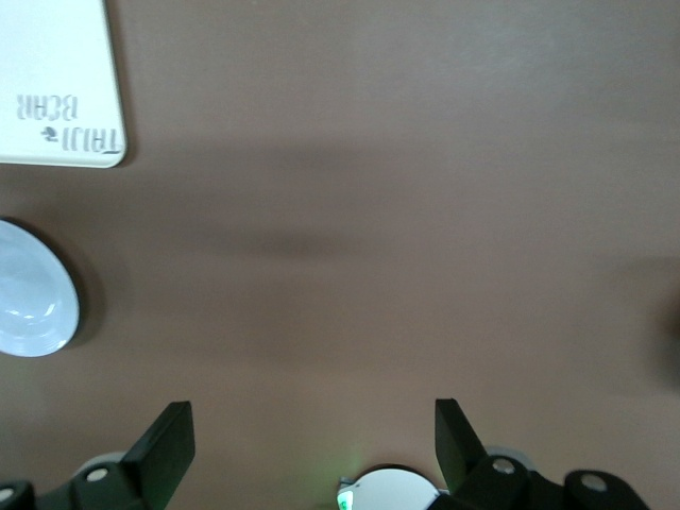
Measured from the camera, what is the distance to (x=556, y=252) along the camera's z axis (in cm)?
49.2

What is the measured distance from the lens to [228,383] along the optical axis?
63.8cm

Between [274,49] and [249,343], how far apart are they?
0.394 metres

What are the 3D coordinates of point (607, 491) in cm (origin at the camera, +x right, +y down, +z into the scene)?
(6.0, 5.3, 9.2)

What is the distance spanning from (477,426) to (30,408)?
0.767 m

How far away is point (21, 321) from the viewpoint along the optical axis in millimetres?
631

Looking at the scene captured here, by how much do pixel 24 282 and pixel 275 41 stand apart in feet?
1.676

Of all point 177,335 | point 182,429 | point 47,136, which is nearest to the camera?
point 182,429

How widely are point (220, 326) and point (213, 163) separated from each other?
237 millimetres

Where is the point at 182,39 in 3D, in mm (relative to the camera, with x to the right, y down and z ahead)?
(-184, -249, 468)

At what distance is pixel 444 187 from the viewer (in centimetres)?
48.4

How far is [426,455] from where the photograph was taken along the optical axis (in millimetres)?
631

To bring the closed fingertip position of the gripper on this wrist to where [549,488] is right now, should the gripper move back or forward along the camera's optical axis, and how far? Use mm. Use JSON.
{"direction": "back", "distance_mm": 60}

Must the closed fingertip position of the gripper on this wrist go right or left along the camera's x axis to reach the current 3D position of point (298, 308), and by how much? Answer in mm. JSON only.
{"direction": "left", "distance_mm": 51}

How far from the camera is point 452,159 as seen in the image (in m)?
0.472

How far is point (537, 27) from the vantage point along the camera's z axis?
414 mm

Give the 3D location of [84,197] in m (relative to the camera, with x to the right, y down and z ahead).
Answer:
(-0.355, -0.082, 0.560)

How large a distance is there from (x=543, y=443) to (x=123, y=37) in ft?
2.525

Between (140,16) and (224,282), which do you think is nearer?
(140,16)

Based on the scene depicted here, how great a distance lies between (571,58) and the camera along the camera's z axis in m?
0.419

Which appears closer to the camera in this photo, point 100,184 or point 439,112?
point 439,112

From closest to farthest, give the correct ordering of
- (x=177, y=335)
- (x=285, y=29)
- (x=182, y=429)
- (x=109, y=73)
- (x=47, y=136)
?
1. (x=182, y=429)
2. (x=285, y=29)
3. (x=109, y=73)
4. (x=47, y=136)
5. (x=177, y=335)

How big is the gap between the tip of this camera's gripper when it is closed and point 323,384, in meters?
0.467

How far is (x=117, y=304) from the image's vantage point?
0.616m

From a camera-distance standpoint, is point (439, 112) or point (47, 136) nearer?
point (439, 112)

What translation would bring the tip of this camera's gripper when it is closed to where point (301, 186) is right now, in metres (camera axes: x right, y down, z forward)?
(-0.041, -0.147, 0.346)
